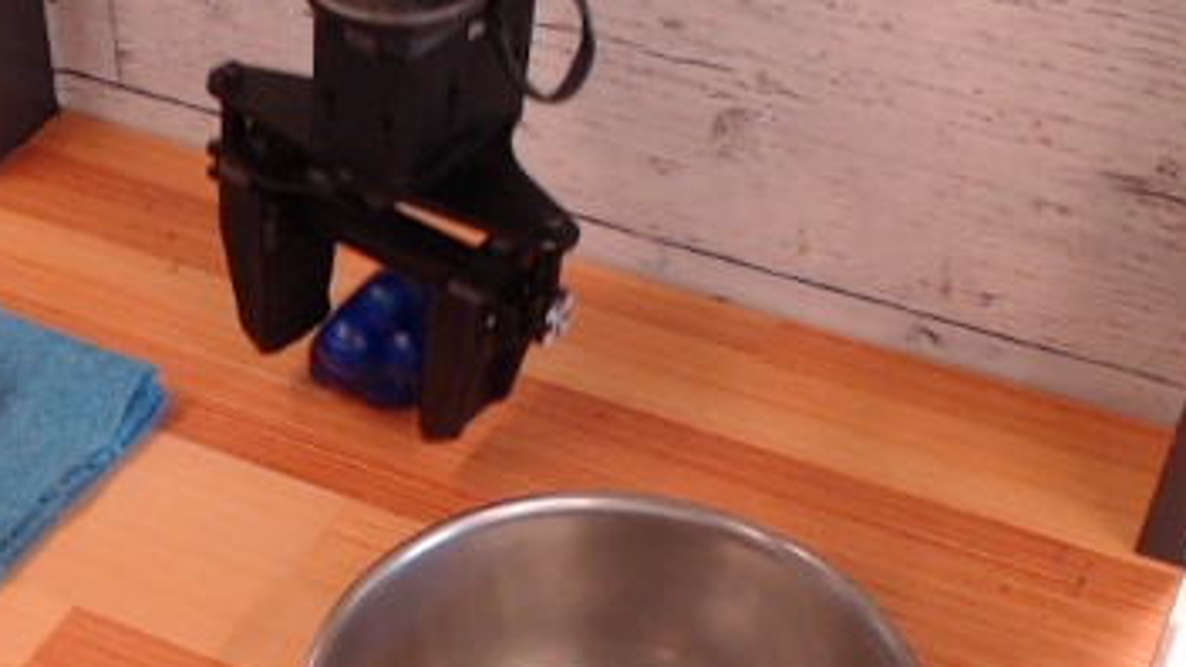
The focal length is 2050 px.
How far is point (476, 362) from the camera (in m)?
0.465
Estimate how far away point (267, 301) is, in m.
0.507
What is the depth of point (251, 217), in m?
0.487
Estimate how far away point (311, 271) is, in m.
0.517
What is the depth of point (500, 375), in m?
0.496
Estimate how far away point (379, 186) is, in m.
0.456
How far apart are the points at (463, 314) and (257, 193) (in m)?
0.062
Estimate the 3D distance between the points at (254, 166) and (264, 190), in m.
0.006
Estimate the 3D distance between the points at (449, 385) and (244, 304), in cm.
6.5
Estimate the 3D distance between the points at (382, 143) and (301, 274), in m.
0.070
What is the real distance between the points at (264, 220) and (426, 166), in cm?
5.1
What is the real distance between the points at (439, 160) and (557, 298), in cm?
4.1
